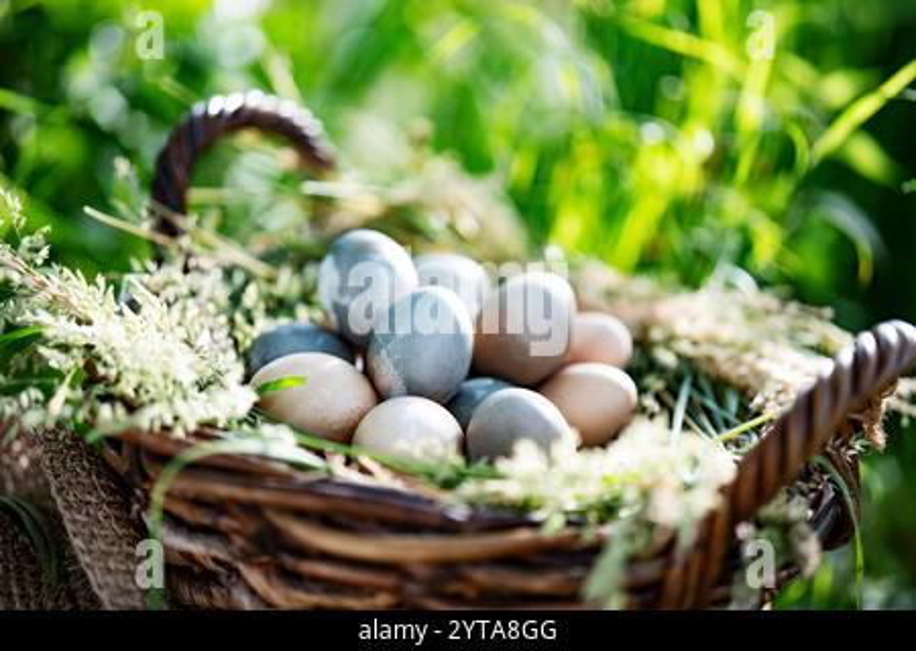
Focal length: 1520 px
[request] Estimate how far from the lens the pile of eggs is. (Unit: cm) A rough figure will do.
[reply] 70
[request] Which has the larger distance to the camera, point (129,525) or the basket handle @ (226,123)?
[reply] basket handle @ (226,123)
[request] What's the camera's distance to the blue-grey egg @ (363,281)? (Unit: cm) A rough figure will do.
[reply] 74
[request] What distance is the beige egg @ (318,395) from the camera at? (Unit: cm) A rough figure will do.
[reply] 68
[request] I want the one farther from the camera, point (689,529) or point (737,3).
[reply] point (737,3)
